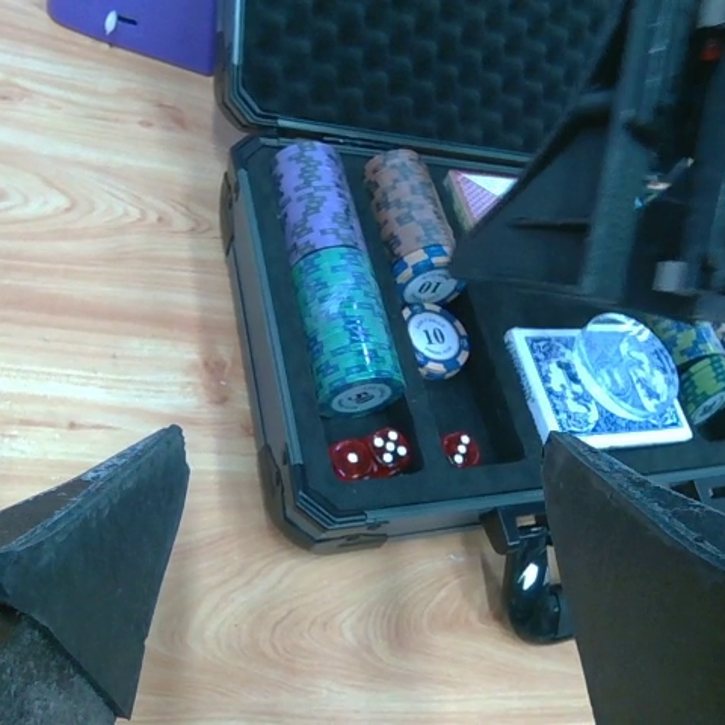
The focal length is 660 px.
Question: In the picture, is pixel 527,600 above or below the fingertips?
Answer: below

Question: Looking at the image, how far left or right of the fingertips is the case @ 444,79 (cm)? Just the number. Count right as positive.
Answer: 4.6

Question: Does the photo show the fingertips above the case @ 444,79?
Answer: no

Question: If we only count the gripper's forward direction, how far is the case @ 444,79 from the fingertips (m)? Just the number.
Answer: 0.306

